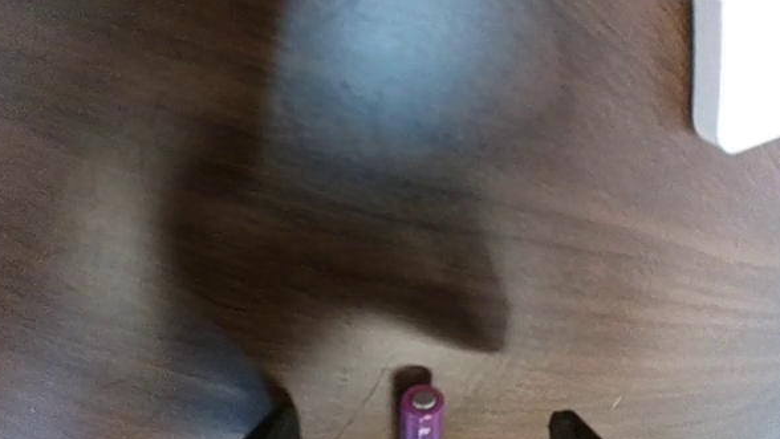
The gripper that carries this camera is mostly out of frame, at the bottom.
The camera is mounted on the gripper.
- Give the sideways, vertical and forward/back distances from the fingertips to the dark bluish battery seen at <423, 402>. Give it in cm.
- 0.0 centimetres right, 0.5 centimetres up, 0.6 centimetres forward.
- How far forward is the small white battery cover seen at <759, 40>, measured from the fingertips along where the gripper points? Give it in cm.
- 3.3 centimetres.
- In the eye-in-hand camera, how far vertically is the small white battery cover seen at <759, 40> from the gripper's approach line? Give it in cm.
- 8.9 centimetres up.
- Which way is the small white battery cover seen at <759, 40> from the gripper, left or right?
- Right.
